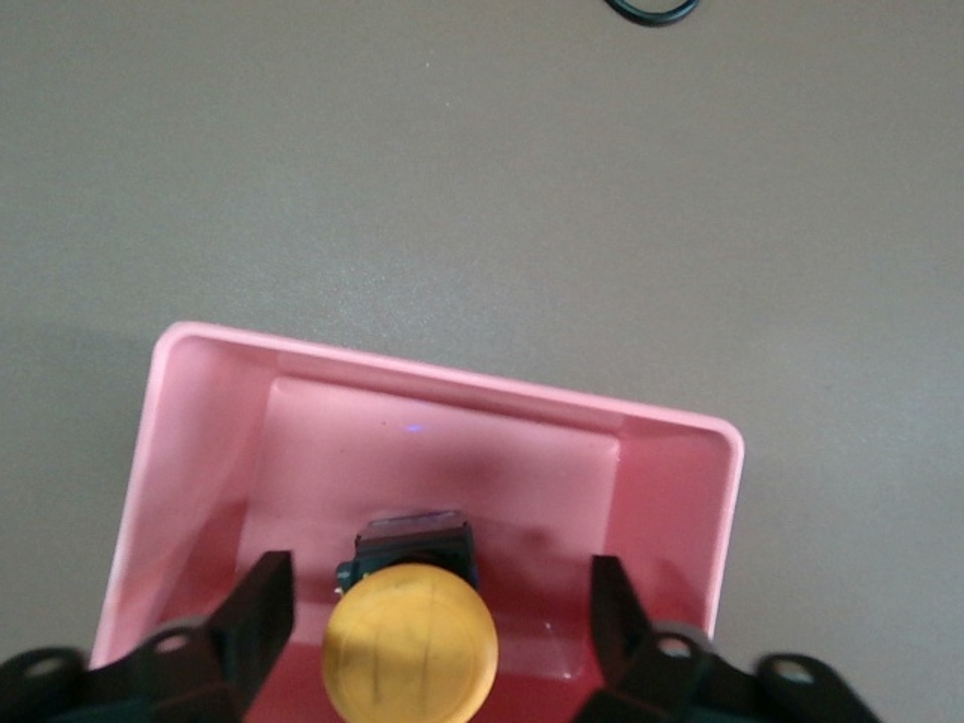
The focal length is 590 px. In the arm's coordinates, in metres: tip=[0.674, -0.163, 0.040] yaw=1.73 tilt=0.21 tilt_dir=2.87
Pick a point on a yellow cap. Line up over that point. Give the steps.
Yellow cap: pixel (410, 651)
Where the gripper would land: (447, 576)
Error right in the picture ~ -0.009 m
Error up in the picture ~ -0.006 m
Picture right, in the arm's axes = (cos(yaw), sin(yaw)) = (cos(1.73), sin(1.73)) = (-0.159, 0.987)
Picture up, in the arm's axes = (-sin(yaw), cos(yaw)) = (-0.987, -0.159)
Move = error right * picture right + error up * picture up = -0.009 * (-0.159, 0.987) + (-0.006) * (-0.987, -0.159) = (0.007, -0.008) m
New position = tip + move = (0.674, -0.163) + (0.007, -0.008) = (0.681, -0.171) m
Length of the move = sqrt(0.007**2 + (-0.008)**2) = 0.011 m
Lined up to begin with (within 0.02 m)? 0.011 < 0.02, so yes
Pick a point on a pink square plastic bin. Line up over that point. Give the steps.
Pink square plastic bin: pixel (279, 443)
Where the gripper would land: (447, 576)
Error right in the picture ~ -0.057 m
Error up in the picture ~ 0.036 m
Picture right, in the arm's axes = (cos(yaw), sin(yaw)) = (cos(1.73), sin(1.73)) = (-0.159, 0.987)
Picture up, in the arm's axes = (-sin(yaw), cos(yaw)) = (-0.987, -0.159)
Move = error right * picture right + error up * picture up = -0.057 * (-0.159, 0.987) + 0.036 * (-0.987, -0.159) = (-0.026, -0.062) m
New position = tip + move = (0.674, -0.163) + (-0.026, -0.062) = (0.648, -0.225) m
Length of the move = sqrt((-0.026)**2 + (-0.062)**2) = 0.067 m
Lined up to begin with (within 0.02 m)? 0.067 >= 0.02, so no
